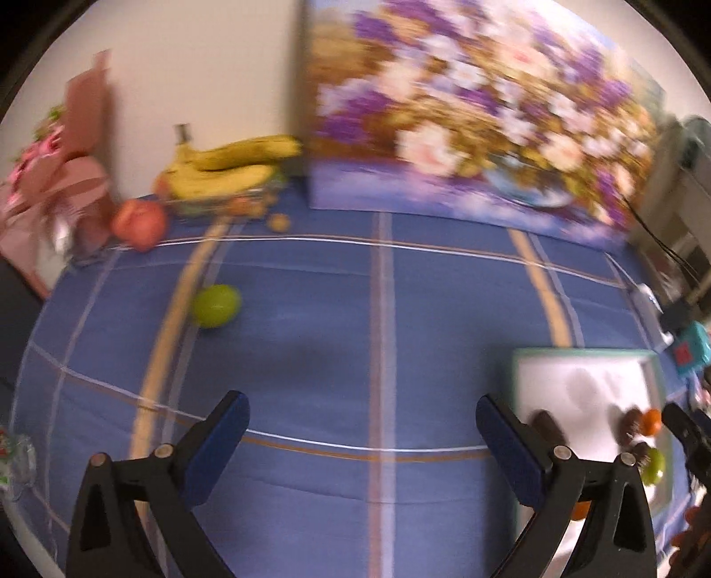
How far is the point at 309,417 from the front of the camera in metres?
0.21

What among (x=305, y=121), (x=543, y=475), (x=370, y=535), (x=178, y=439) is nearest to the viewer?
(x=543, y=475)

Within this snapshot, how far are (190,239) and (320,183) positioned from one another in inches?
7.94

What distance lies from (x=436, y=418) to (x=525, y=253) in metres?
0.27

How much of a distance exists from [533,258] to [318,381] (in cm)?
32.9

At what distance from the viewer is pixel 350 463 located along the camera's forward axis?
0.634 feet

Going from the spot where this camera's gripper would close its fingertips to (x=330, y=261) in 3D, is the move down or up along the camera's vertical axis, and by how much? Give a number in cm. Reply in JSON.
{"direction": "up", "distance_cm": 9.1}

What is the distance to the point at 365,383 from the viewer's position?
0.23 meters

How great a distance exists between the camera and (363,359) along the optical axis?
0.24 m

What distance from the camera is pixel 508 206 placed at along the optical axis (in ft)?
1.10

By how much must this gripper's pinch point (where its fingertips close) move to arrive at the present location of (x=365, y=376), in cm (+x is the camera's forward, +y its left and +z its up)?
(10.4, -0.6, -2.2)

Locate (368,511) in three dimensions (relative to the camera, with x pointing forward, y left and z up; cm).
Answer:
(17.2, -0.7, -15.5)

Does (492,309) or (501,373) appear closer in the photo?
(501,373)

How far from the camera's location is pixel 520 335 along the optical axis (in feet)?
0.84

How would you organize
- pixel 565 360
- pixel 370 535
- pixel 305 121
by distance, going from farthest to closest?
pixel 305 121
pixel 565 360
pixel 370 535

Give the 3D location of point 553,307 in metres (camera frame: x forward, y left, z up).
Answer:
(0.278, -0.240, 0.005)

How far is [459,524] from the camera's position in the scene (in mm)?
163

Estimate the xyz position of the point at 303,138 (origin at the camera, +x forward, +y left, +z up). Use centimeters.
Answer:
(35.7, 8.7, 27.0)

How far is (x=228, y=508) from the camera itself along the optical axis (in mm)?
162

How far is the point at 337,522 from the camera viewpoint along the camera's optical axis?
0.543ft

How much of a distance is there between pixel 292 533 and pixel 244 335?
0.19 meters

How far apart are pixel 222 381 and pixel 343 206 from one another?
0.881 ft

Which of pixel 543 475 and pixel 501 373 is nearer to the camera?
pixel 543 475

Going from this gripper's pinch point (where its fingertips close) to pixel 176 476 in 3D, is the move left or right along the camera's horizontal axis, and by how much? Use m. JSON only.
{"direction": "left", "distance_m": 0.051}

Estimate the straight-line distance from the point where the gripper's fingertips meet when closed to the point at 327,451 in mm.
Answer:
106

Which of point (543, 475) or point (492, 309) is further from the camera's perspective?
point (492, 309)

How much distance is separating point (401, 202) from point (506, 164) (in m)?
0.16
